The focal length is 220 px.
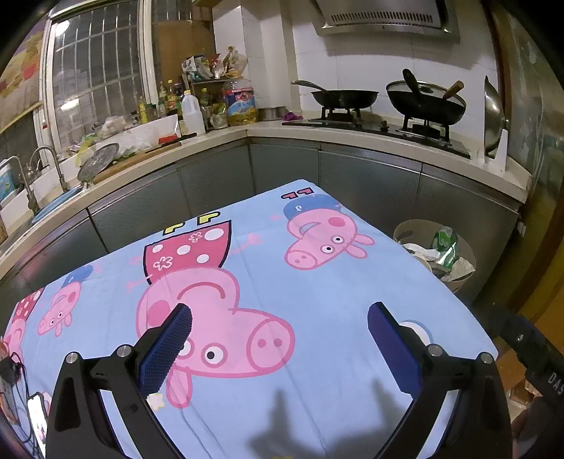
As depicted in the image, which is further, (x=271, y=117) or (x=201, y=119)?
(x=271, y=117)

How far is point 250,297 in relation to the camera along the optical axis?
0.977 feet

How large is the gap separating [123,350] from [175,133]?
1.285m

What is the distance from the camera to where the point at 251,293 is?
30.4cm

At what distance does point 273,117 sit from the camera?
3.603 feet

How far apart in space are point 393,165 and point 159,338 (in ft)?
2.300

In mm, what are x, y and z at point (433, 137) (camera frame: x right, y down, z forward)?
(564, -386, 572)

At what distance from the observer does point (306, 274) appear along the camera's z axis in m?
0.323

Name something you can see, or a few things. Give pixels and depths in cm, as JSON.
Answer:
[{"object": "blue cartoon-pig cloth", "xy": [317, 292], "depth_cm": 29.6}]

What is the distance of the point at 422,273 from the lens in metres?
0.291

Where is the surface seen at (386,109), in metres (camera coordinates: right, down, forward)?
(0.557, -0.695, 0.868)

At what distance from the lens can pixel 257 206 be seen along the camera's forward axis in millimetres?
490

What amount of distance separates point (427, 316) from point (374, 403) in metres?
0.143

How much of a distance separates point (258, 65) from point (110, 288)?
1.393 m

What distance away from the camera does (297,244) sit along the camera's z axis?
37.7cm

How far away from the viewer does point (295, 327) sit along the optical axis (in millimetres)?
258

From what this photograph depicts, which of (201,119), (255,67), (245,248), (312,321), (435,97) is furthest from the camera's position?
(255,67)

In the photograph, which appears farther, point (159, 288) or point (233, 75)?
point (233, 75)
